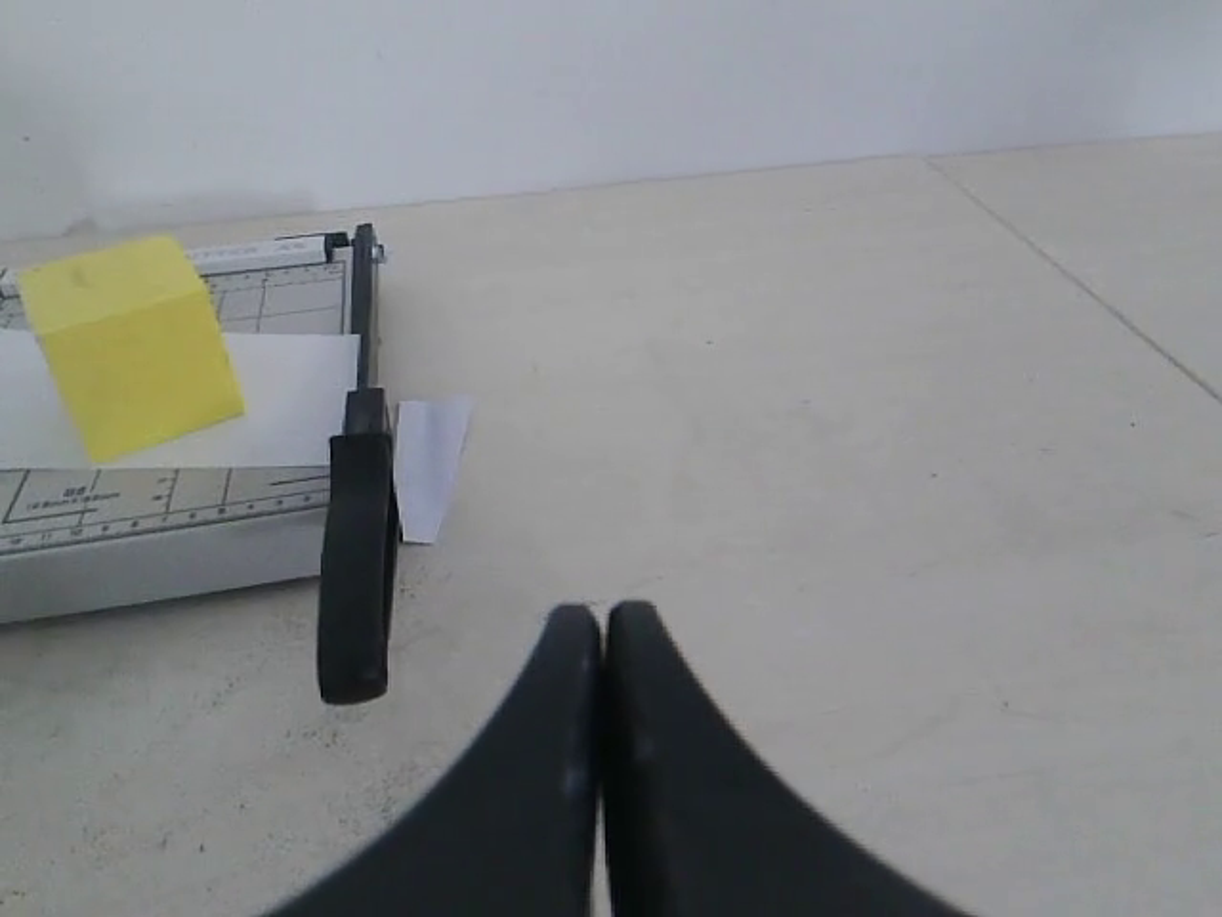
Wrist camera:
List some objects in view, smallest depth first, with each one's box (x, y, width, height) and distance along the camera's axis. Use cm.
paper cutter: [0, 225, 391, 398]; 33.7 cm
yellow cube: [19, 237, 225, 225]; 35.5 cm
white paper sheet: [0, 331, 359, 139]; 41.0 cm
white paper sheet: [395, 395, 79, 149]; 43.6 cm

